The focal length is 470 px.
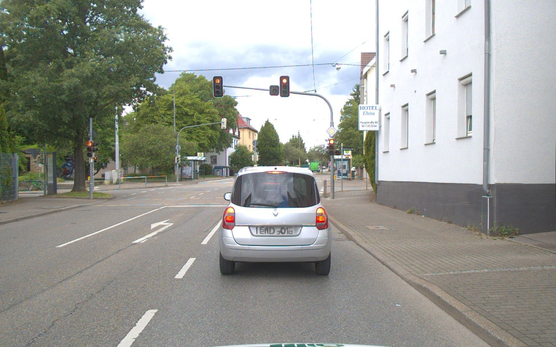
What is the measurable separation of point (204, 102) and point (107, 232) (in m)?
59.4

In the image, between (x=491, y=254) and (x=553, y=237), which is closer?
(x=491, y=254)

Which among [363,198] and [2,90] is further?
[2,90]

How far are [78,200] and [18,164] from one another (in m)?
3.90

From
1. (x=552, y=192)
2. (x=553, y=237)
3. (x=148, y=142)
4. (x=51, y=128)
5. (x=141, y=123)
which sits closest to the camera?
(x=553, y=237)

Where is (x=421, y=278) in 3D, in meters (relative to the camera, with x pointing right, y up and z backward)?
(1.90, -1.41, -6.39)

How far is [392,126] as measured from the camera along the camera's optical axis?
17.5 m

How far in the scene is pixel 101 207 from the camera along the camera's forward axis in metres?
20.1

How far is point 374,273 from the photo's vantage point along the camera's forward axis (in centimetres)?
706

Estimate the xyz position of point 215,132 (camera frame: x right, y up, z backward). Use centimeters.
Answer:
(-968, 521, -6741)

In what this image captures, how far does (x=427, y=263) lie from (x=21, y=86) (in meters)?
24.3

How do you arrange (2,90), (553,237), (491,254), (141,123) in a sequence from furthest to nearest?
(141,123) > (2,90) > (553,237) > (491,254)

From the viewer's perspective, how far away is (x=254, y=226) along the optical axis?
6466 mm

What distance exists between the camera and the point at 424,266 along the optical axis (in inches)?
286

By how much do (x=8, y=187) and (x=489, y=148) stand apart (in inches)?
780

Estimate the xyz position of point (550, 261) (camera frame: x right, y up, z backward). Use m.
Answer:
(4.09, -1.32, -7.13)

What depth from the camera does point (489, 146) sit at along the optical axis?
10.0 meters

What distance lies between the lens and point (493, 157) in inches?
397

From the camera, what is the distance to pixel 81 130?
28.3m

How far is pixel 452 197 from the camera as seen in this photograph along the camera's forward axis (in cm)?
1216

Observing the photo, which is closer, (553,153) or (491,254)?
(491,254)

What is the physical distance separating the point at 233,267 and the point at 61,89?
66.9ft

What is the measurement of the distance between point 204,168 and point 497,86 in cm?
6736
